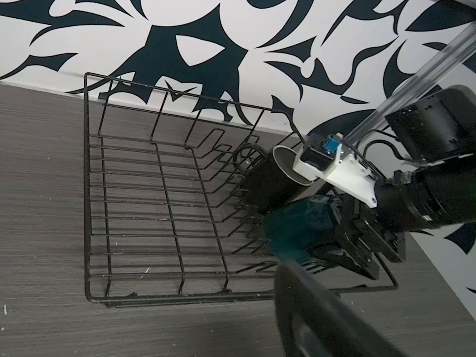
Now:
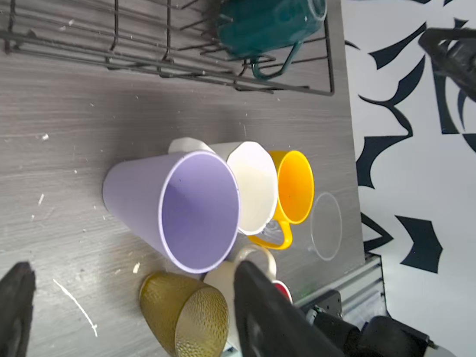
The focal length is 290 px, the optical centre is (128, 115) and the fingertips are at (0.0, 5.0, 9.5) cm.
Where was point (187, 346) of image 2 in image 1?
out of view
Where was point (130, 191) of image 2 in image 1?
out of view
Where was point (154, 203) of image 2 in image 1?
out of view
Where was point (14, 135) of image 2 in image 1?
out of view
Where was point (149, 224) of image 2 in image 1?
out of view
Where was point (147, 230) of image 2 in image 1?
out of view
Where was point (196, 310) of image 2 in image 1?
out of view
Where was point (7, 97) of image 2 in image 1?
[108, 346]
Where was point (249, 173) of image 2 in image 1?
out of view
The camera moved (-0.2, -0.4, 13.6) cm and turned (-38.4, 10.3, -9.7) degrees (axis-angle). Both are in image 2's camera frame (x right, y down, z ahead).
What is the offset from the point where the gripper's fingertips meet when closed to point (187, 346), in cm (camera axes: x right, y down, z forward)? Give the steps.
Same point in image 1: out of view, so can't triangulate
Estimated depth ≈ 26.6 cm
Right of the camera ≈ 5.4 cm
Down from the camera ≈ 19.9 cm
Offset = (right, down, depth) - fingertips = (5.4, 19.9, 26.6) - (0.0, 5.0, 9.5) = (5.4, 14.9, 17.1) cm
Would the fingertips close on that exact spot? no
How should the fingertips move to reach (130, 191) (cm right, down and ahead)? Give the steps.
Same point in image 1: out of view, so can't triangulate
Estimated depth ≈ 25.5 cm
Right of the camera ≈ 0.2 cm
Down from the camera ≈ 6.3 cm
Offset = (right, down, depth) - fingertips = (0.2, 6.3, 25.5) - (0.0, 5.0, 9.5) = (0.2, 1.3, 16.0) cm
Would the fingertips close on that exact spot? no
